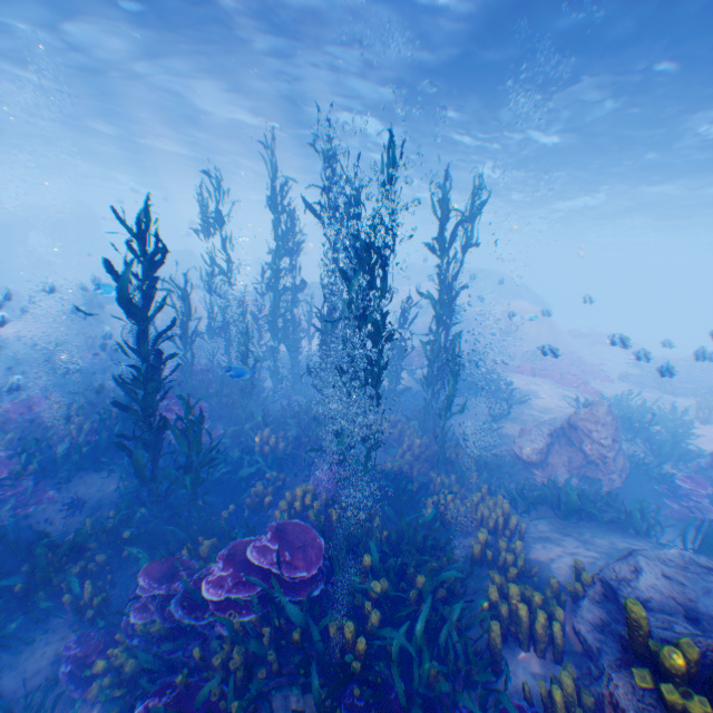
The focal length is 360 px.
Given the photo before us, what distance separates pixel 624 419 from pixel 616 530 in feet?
24.8

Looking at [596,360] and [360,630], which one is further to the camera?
[596,360]

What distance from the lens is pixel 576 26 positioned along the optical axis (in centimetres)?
1020

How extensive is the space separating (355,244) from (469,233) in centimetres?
429

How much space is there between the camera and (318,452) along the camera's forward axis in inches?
383

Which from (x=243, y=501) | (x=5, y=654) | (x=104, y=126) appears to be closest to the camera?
(x=5, y=654)

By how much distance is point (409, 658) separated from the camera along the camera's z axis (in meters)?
4.54

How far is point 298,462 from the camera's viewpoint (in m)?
9.54

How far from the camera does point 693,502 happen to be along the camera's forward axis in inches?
399

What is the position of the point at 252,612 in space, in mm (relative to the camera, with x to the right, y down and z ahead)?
(-1396, 3426, 4777)

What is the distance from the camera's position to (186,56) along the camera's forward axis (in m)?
13.4

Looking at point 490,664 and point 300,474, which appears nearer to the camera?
point 490,664

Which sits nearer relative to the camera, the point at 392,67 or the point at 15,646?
the point at 15,646

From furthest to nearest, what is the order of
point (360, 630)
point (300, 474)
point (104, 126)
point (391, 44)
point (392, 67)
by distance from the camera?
1. point (104, 126)
2. point (392, 67)
3. point (391, 44)
4. point (300, 474)
5. point (360, 630)

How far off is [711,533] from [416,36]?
15.2 metres

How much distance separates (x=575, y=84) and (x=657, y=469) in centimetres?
1374

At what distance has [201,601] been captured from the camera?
5.12 meters

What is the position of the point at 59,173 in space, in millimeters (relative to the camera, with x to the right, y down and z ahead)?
(-31256, -19293, 37531)

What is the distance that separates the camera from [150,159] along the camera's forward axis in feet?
95.0

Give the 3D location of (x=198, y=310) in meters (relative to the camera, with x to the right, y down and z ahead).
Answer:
(-8.85, -2.60, 20.02)

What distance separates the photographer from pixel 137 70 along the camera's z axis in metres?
14.8

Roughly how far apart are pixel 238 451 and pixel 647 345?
4481 centimetres

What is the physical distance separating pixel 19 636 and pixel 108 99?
2249 centimetres
